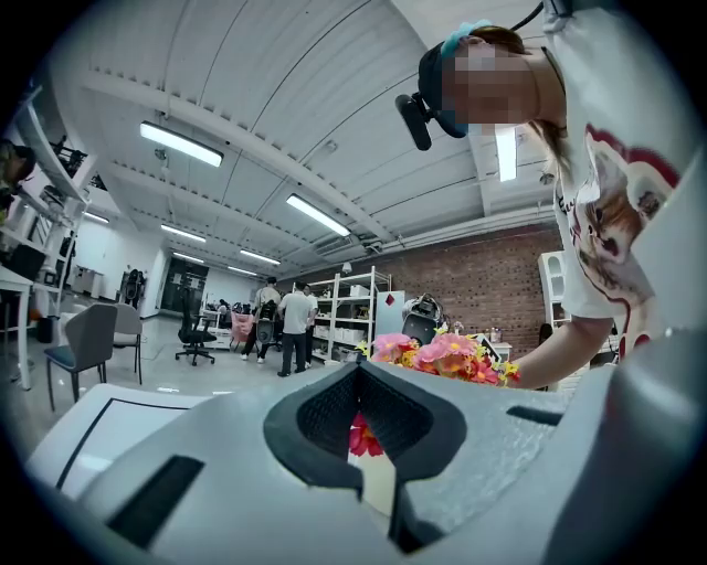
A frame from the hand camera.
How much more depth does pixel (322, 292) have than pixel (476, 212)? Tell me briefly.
Depth-wise, pixel (322, 292) exceeds pixel (476, 212) by 200 centimeters.
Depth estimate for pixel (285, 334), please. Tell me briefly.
By my estimate, pixel (285, 334) is 266 centimeters from the camera.
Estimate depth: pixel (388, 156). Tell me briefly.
Pixel (388, 156) has a depth from the camera of 179 centimeters.
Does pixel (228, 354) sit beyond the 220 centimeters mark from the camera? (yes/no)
Yes.
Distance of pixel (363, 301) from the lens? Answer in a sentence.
Seen from the camera, pixel (363, 301) lies at a depth of 349 centimeters.
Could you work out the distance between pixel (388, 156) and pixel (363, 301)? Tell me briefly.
The distance from pixel (388, 156) to pixel (363, 301) is 264 centimeters.
